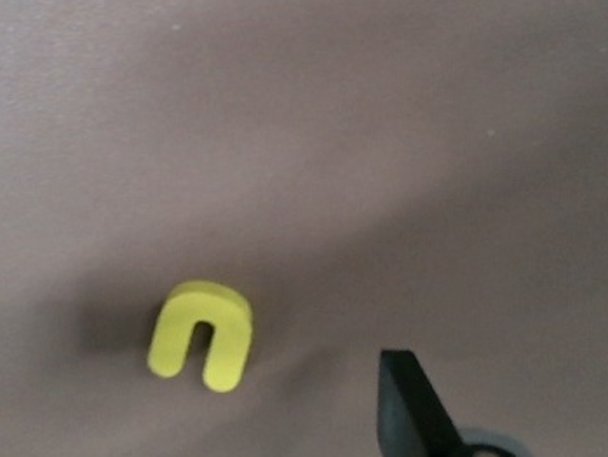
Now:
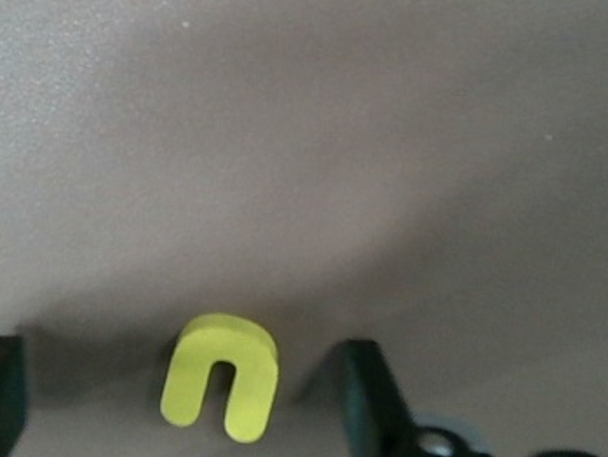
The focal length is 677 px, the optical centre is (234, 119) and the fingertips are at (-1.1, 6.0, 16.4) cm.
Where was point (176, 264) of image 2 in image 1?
[165, 236]
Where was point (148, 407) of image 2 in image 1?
[137, 360]
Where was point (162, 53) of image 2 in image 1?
[155, 52]
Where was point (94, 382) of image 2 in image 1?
[89, 338]
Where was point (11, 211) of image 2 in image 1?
[18, 188]
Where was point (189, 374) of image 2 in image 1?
[173, 332]
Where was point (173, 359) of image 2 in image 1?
[160, 319]
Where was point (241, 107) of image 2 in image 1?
[224, 100]
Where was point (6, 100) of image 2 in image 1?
[16, 90]
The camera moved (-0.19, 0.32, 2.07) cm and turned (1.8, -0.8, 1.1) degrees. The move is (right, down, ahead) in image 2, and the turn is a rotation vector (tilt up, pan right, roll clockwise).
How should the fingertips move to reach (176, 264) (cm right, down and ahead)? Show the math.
In image 1: (165, 236)
Lens distortion: small
Corrected for the turn = (165, 236) rotated by (-1.8, 0.8, -1.1) degrees = (177, 259)
Disparity in y = 259 − 264 = -5 px, too small to triangulate
Depth by eye ≈ 15.1 cm
Right of the camera = (x − centre x) × depth ÷ focal length = (176 − 234) × 15.1 ÷ 677 = -1.3 cm
Down from the camera = (y − centre y) × depth ÷ focal length = (264 − 119) × 15.1 ÷ 677 = 3.2 cm
Offset = (right, down, depth) − fingertips = (-1.3, 3.2, 15.1) − (-1.1, 6.0, 16.4) = (-0.2, -2.8, -1.3) cm
Is that point where the fingertips would close? no
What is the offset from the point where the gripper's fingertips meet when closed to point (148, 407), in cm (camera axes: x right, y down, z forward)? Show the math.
In image 1: (137, 360)
Lens distortion: small
Corrected for the turn = (137, 360) rotated by (-1.8, 0.8, -1.1) degrees = (150, 386)
Disparity in y = 386 − 407 = -21 px
Pixels from centre = 386 − 119 = 267 px
Depth = (focal length × move down − pixels from centre × move ahead) ÷ disparity = (677 × 0.32 − 267 × 2.07) ÷ (-21) = (216.64 − 552.69) ÷ (-21) = -336.05 ÷ (-21) = 16.0 cm
Right of the camera = (x − centre x) × depth ÷ focal length = (148 − 234) × 16.0 ÷ 677 = -2.0 cm
Down from the camera = (y − centre y) × depth ÷ focal length = (407 − 119) × 16.0 ÷ 677 = 6.8 cm
Offset = (right, down, depth) − fingertips = (-2.0, 6.8, 16.0) − (-1.1, 6.0, 16.4) = (-0.9, 0.8, -0.4) cm
Is that point where the fingertips would close? yes
